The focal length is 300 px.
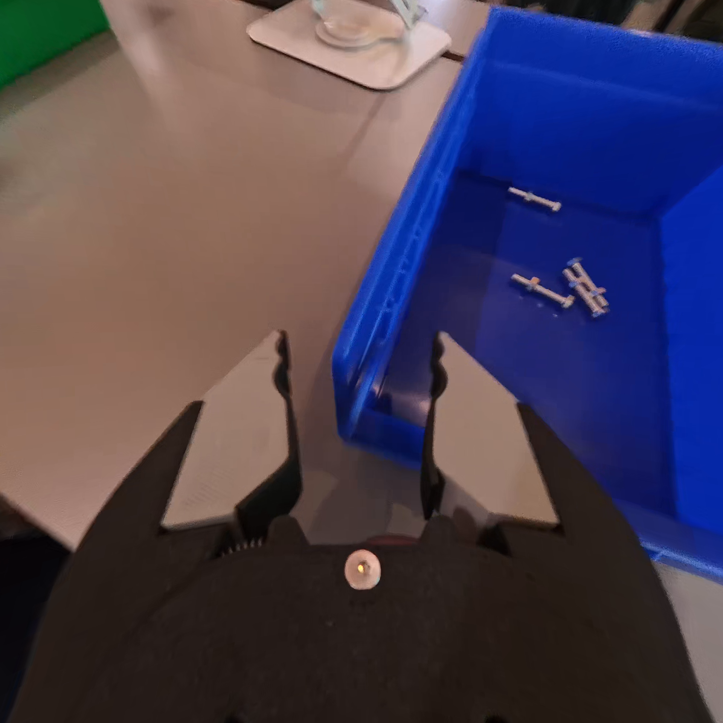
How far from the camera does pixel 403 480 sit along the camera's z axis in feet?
0.58

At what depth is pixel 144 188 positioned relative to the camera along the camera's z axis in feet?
0.89

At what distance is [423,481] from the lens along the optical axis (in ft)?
0.27

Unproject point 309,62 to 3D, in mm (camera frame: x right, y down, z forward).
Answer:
(-62, -354, 359)

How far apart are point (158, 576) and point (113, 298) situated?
0.24 meters

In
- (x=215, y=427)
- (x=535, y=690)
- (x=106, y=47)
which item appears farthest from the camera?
(x=106, y=47)

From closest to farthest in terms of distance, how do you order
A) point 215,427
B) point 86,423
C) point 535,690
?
point 535,690
point 215,427
point 86,423

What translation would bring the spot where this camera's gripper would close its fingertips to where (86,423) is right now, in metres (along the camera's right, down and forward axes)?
(-0.170, 0.052, 0.034)

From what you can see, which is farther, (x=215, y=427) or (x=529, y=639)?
(x=215, y=427)

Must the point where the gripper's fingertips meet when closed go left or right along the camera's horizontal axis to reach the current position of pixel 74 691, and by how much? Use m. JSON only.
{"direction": "left", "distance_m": 0.038}

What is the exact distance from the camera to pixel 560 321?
22.4 cm

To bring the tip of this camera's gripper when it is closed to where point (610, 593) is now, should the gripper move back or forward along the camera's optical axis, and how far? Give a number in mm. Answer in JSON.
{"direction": "back", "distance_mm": 102}

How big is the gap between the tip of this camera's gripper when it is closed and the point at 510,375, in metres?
0.12

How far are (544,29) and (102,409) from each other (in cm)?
38.1

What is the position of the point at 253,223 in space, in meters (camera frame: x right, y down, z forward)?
(-0.092, -0.118, 0.259)

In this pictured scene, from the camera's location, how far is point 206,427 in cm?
8.1

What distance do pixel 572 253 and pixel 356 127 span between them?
247 mm

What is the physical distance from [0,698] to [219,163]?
421 mm

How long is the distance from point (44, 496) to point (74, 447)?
27 millimetres

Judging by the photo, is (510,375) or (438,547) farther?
(510,375)

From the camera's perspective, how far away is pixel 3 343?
0.682ft

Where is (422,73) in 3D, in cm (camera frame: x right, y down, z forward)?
(7.2, -34.2, 36.0)

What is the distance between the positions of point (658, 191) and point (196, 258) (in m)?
0.38

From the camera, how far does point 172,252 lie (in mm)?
243

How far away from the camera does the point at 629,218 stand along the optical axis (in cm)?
26.8

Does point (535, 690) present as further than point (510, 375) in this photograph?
No

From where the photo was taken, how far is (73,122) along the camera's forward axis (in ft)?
1.01
